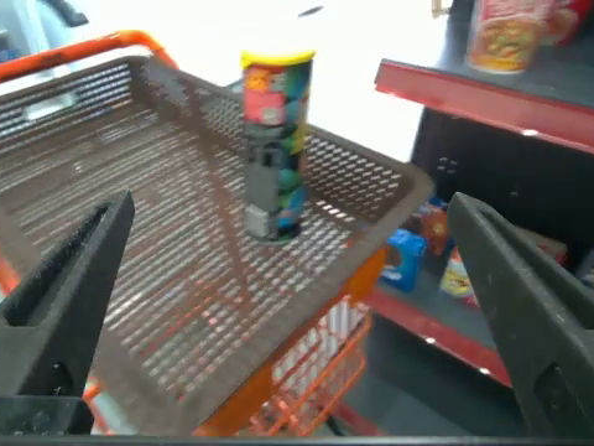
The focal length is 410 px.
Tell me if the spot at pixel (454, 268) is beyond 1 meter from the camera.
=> No
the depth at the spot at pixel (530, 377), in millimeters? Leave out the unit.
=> 93
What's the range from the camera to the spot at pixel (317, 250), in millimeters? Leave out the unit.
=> 471
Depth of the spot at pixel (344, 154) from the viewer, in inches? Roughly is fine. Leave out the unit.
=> 20
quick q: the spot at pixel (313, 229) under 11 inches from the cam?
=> No
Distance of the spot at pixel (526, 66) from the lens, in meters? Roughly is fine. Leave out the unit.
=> 0.54
